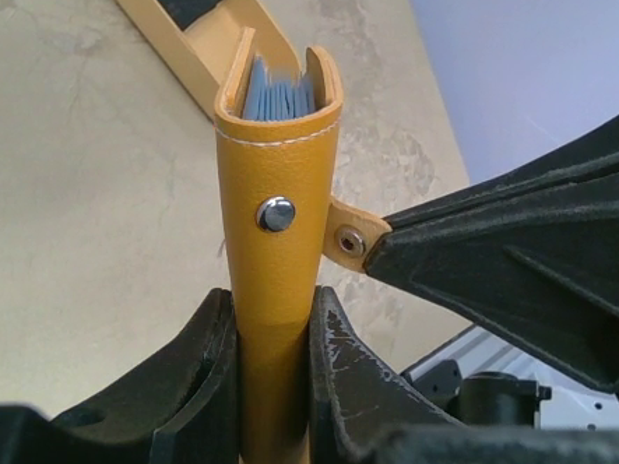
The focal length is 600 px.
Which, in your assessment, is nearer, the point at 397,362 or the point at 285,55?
the point at 285,55

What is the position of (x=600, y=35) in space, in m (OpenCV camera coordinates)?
(0.327, -0.221, 0.660)

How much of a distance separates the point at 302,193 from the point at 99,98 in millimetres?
396

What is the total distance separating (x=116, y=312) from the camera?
430mm

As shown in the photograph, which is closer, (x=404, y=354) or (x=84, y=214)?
(x=84, y=214)

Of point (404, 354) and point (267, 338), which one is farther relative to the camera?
point (404, 354)

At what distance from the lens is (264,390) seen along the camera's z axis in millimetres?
120

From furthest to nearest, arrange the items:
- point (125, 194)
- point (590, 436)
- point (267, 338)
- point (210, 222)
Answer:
point (210, 222), point (125, 194), point (267, 338), point (590, 436)

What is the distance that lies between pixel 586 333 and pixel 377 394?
0.377 feet

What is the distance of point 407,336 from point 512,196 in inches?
19.44

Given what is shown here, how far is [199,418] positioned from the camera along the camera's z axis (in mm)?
72

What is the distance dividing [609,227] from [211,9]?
445 millimetres

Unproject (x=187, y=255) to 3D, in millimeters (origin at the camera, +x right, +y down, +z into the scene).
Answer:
(-97, 18, 478)

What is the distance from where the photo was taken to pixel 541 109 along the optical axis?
721 mm

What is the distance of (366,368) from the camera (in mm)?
93

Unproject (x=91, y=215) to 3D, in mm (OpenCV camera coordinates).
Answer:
(-157, -12, 430)

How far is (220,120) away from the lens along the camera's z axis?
9.6 cm

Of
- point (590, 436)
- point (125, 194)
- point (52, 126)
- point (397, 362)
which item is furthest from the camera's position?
point (397, 362)

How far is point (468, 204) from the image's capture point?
16.1 centimetres

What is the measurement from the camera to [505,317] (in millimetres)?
172

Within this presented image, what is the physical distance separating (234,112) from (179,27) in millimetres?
428

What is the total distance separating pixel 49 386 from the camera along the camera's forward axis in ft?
1.279

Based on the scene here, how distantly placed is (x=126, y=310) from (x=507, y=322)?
0.325 metres
